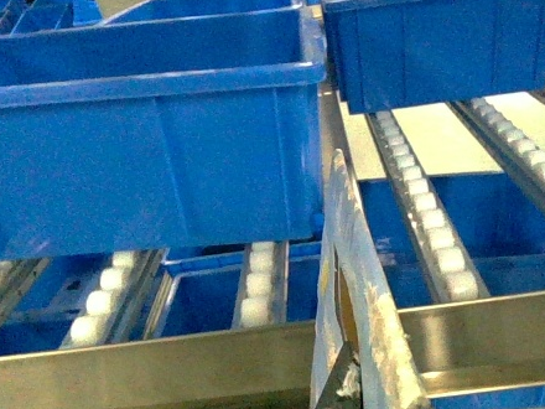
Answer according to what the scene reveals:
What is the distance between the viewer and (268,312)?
42.1 cm

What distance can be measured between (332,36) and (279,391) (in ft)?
1.79

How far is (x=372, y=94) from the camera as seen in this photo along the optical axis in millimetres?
795

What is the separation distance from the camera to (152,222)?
50.3 centimetres

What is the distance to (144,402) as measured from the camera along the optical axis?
0.40 metres

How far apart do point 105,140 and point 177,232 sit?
10.9 cm

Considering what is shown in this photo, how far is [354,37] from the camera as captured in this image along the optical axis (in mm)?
750

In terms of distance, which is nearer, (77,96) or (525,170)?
(77,96)

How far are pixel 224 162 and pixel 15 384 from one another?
25.1cm

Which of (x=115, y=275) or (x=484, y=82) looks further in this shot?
(x=484, y=82)

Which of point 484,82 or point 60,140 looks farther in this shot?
point 484,82

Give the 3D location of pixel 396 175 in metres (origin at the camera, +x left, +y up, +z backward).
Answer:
(-0.159, 0.037, -0.631)

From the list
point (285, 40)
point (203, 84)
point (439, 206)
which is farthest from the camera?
point (285, 40)

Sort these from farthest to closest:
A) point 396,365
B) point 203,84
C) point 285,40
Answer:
point 285,40 → point 203,84 → point 396,365

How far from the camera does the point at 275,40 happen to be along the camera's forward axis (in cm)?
69.7

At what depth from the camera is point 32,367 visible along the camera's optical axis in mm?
399

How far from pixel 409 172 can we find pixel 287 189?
0.20 metres

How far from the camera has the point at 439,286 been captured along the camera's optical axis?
41.1cm

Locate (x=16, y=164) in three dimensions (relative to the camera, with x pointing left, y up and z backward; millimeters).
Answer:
(234, 36, -486)

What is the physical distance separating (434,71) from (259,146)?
44.9cm

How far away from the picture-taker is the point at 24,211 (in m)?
0.51

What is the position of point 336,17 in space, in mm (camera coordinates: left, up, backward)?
(-94, 267, -738)

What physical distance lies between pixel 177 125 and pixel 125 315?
182mm
